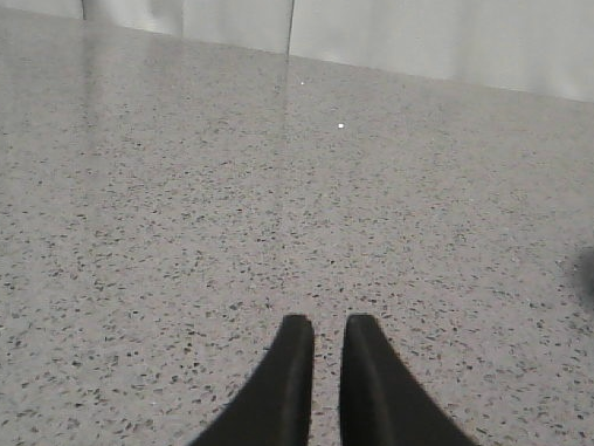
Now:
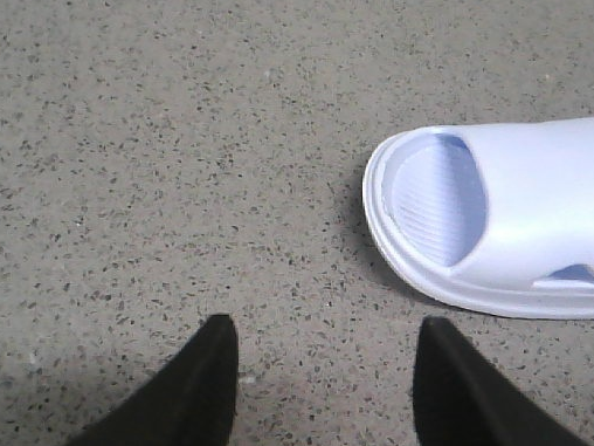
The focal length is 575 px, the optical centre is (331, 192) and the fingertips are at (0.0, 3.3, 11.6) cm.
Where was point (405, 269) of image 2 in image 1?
out of view
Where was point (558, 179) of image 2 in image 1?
out of view
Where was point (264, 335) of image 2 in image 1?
[517, 349]
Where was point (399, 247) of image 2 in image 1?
out of view
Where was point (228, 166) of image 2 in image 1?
[462, 241]
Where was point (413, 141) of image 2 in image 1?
out of view
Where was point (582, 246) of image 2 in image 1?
out of view
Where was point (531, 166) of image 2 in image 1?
out of view
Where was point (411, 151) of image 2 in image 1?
out of view
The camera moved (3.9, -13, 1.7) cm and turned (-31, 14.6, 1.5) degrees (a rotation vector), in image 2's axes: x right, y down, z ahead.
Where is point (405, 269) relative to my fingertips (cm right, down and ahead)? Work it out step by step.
Match in image 1: out of view, so can't triangulate
Depth by eye ~ 23.8 cm
Right of the camera = (x - centre x) * depth / focal length = (405 - 331) * 23.8 / 575 = 3.1 cm
Down from the camera = (y - centre y) * depth / focal length = (269 - 192) * 23.8 / 575 = 3.2 cm
Offset = (right, down, depth) - fingertips = (3.1, 3.2, 23.8) - (0.0, 3.3, 11.6) = (3.1, -0.1, 12.2) cm
Between the fingers? no
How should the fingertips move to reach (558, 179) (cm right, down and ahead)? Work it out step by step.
Match in image 1: out of view, so can't triangulate
Depth by eye ~ 25.5 cm
Right of the camera = (x - centre x) * depth / focal length = (558 - 331) * 25.5 / 575 = 10.1 cm
Down from the camera = (y - centre y) * depth / focal length = (179 - 192) * 25.5 / 575 = -0.6 cm
Offset = (right, down, depth) - fingertips = (10.1, -0.6, 25.5) - (0.0, 3.3, 11.6) = (10.1, -3.9, 13.9) cm
Between the fingers? no
